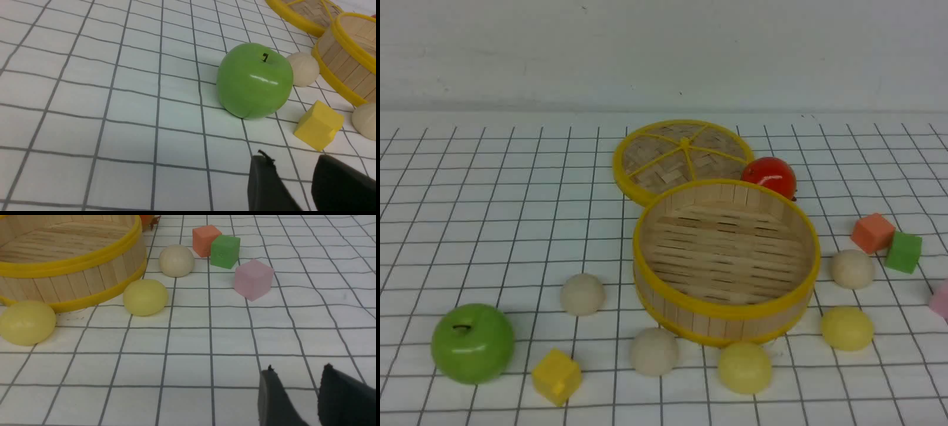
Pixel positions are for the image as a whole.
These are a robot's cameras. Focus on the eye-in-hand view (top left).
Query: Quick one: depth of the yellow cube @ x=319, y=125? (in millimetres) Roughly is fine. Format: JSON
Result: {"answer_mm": 278}
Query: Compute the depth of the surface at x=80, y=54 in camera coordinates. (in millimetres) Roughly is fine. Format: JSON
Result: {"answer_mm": 285}
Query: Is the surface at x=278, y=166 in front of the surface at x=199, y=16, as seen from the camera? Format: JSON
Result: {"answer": true}
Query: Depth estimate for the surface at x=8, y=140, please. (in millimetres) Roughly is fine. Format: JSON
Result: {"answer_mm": 199}
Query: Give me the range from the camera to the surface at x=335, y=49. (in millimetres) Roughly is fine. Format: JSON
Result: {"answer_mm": 397}
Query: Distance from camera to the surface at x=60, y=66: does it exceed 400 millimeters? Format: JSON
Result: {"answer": false}
